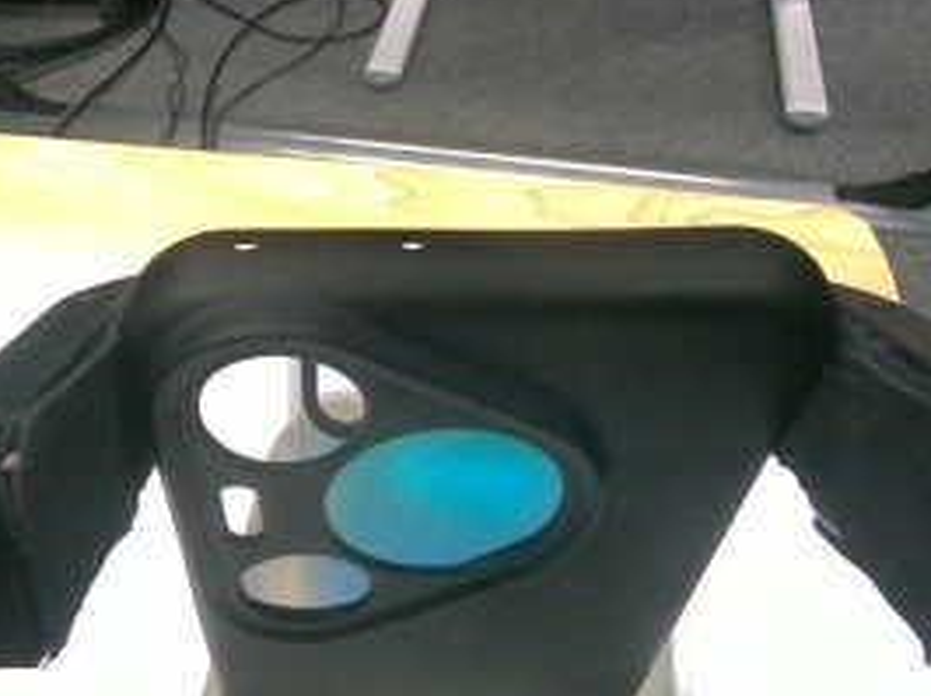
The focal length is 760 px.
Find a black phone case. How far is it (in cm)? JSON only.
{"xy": [470, 452], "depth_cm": 8.7}
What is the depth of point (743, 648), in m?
0.243
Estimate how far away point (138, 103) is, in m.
1.444
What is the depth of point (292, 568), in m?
0.096
